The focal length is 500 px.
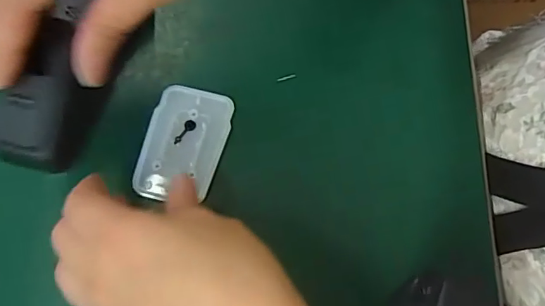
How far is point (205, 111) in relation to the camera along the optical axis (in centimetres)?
29.9

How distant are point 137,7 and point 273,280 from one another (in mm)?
130

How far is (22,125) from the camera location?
8.95 inches

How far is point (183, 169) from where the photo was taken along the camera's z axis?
0.29m

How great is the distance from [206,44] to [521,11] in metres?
0.82

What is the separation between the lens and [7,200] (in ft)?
0.93

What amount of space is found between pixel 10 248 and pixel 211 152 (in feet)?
0.39

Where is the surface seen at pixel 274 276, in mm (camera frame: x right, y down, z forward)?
(1, 45, 182)

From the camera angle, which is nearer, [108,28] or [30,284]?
[108,28]

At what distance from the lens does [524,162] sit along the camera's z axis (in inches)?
11.43

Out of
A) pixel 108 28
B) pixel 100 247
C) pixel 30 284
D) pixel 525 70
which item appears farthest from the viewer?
pixel 525 70

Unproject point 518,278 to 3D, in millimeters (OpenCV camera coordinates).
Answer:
(145, 74, 288)

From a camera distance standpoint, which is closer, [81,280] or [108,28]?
[81,280]

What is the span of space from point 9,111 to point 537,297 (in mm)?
293

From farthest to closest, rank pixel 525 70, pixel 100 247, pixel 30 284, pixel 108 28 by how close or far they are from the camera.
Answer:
1. pixel 525 70
2. pixel 30 284
3. pixel 108 28
4. pixel 100 247

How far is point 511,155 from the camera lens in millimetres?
298

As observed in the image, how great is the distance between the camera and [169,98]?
301 mm

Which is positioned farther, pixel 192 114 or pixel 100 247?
pixel 192 114

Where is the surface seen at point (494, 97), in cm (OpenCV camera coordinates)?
(14.8, -3.7, 32.8)

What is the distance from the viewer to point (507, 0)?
36.35 inches

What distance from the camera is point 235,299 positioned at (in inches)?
6.58

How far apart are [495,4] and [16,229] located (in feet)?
3.03

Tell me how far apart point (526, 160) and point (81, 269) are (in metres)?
0.25
